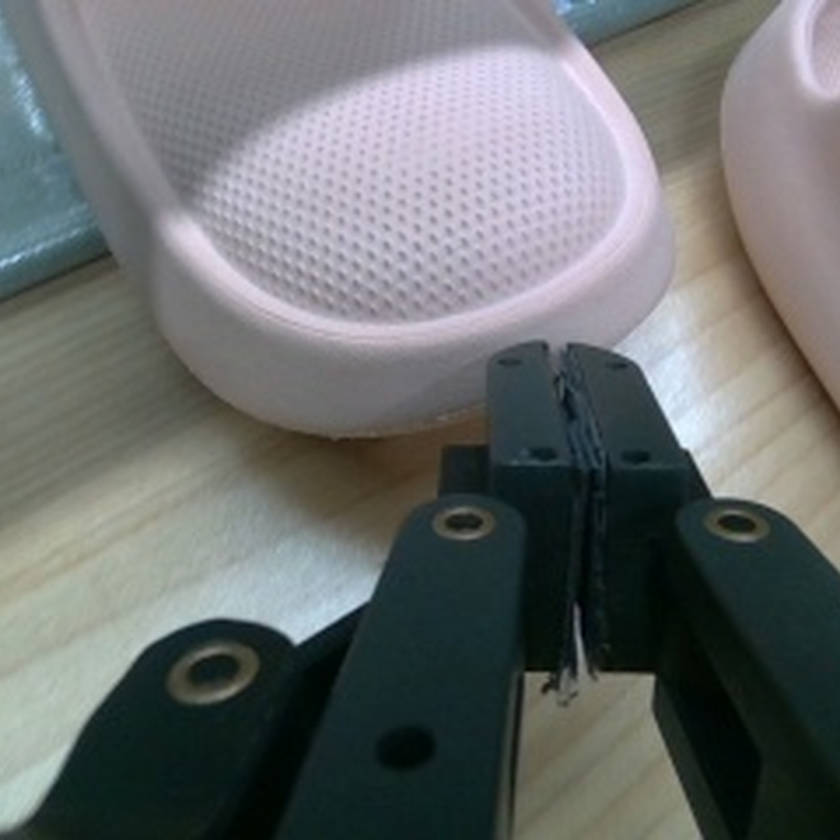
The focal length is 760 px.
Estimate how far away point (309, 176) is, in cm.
11.4
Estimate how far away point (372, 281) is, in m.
0.110
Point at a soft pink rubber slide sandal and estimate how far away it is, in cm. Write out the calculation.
Location: (365, 169)
Edge pixels: (99, 218), (663, 218)
Apparent span = 663 - 99 = 564 px
Actual span: about 9.2 cm
Depth = focal length * actual span / apparent span = 760 * 9.2 / 564 = 12.4 cm
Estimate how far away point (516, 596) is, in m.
0.064
